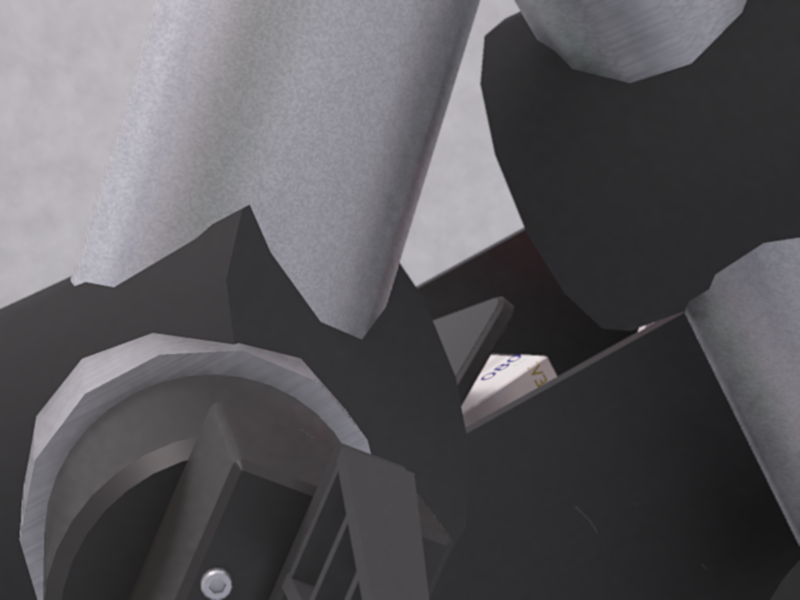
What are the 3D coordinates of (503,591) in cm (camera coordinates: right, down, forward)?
(3.7, 10.4, 59.8)

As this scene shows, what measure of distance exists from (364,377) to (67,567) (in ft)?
0.397

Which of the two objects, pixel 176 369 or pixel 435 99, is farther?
pixel 435 99

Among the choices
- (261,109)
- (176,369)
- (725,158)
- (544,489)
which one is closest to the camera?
(176,369)

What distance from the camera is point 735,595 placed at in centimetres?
61.1

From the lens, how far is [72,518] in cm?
30.4

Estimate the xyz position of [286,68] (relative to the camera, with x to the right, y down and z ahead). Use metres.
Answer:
(-0.026, -0.054, 0.388)

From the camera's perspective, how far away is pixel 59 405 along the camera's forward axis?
37.1 centimetres

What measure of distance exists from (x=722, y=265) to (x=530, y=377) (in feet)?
0.966

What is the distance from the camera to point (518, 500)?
59.3 cm

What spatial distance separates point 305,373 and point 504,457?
0.235 meters

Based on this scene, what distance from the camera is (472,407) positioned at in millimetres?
743

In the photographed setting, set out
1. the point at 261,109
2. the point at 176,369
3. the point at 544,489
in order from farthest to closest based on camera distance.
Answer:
the point at 544,489
the point at 261,109
the point at 176,369

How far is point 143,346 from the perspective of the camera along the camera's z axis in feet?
1.209

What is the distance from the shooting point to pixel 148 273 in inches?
15.41

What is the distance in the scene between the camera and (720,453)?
0.602m

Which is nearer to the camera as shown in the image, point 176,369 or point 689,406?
point 176,369

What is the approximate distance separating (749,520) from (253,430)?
1.176 feet

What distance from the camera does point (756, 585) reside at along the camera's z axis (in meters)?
0.612

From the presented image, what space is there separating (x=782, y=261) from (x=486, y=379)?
322 millimetres

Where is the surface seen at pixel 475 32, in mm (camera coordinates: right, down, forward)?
(155, -551, 3452)

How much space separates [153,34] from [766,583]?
32.9 cm
